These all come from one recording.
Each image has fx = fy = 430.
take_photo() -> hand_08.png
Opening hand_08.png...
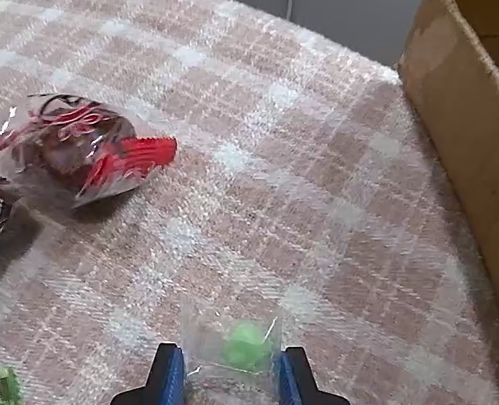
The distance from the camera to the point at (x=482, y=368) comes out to 0.131m.
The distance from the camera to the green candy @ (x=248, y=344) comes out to 0.134m.
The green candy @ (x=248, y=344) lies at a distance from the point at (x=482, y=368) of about 0.086m.
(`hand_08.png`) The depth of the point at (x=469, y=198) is 0.149m.
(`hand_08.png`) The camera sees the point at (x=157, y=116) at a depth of 0.176m.
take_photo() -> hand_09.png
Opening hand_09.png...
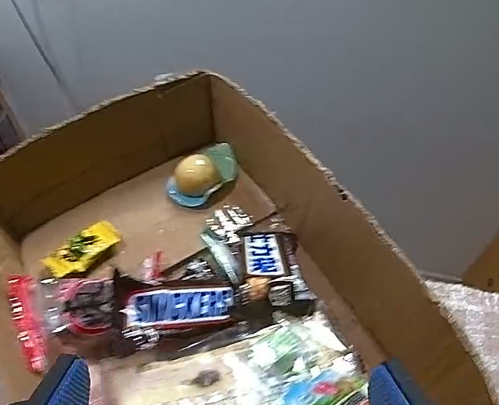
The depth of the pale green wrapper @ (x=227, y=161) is 0.278m.
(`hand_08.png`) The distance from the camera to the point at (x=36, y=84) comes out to 0.188m.
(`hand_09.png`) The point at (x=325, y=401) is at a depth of 0.141m.
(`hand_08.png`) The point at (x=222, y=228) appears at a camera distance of 0.154m.
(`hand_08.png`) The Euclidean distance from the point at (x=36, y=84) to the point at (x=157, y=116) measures 0.070m.
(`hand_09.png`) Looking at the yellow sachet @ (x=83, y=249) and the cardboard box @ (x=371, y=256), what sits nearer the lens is the cardboard box.
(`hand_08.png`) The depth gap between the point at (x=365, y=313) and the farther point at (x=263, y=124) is 0.034m.
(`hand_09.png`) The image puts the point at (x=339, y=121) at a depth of 0.641m.
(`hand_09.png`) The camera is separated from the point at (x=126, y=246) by 0.248m.
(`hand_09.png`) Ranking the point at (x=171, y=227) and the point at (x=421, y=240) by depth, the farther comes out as the point at (x=421, y=240).
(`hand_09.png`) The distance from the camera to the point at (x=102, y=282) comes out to 0.202m.
